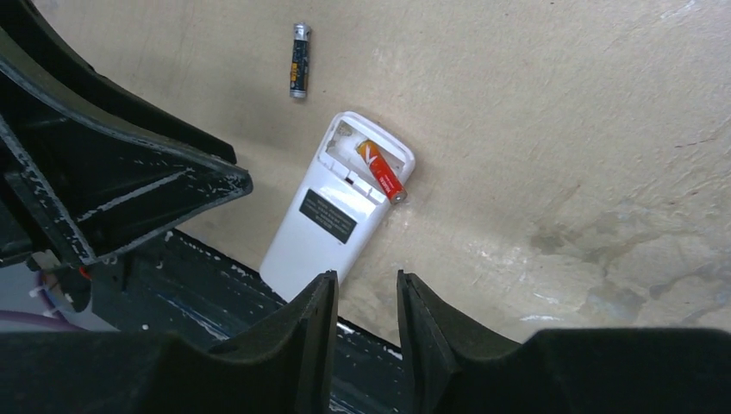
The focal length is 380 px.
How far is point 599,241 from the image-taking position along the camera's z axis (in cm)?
18.8

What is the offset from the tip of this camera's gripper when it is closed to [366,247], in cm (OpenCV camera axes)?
(-0.2, -0.4, 9.3)

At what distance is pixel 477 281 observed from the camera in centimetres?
21.7

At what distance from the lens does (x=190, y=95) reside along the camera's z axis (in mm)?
271

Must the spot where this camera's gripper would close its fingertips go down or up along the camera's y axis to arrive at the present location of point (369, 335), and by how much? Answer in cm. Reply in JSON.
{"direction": "down", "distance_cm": 5.8}

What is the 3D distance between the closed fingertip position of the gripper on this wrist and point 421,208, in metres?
0.084

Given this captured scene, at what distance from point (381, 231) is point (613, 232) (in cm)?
12.5

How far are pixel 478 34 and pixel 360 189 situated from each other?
0.334ft

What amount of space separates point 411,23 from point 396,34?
0.010 m

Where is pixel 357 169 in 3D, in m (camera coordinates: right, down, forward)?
(-0.009, -0.025, 0.217)

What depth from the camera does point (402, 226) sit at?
0.750 ft

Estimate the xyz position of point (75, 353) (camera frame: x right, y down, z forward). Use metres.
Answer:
(-0.026, 0.012, 0.033)

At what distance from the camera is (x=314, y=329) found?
0.092 meters

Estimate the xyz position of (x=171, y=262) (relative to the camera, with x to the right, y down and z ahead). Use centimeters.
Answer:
(-17.0, 4.3, 31.5)

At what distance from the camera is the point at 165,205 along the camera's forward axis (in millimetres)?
180

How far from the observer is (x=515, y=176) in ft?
0.646

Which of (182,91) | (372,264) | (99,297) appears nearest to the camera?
(372,264)

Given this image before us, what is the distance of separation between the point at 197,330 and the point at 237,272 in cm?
7.5

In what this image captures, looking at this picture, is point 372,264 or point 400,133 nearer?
point 400,133

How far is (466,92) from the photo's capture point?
0.647 ft

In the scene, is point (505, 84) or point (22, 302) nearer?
point (505, 84)

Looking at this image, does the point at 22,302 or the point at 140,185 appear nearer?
the point at 140,185

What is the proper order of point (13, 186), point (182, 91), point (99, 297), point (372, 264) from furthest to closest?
point (99, 297), point (182, 91), point (372, 264), point (13, 186)

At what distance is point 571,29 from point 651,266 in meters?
0.120

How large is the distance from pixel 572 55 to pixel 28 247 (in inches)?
9.84

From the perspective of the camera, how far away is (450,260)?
8.72 inches

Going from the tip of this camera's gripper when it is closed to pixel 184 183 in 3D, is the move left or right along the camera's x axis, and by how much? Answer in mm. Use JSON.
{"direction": "left", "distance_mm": 89}
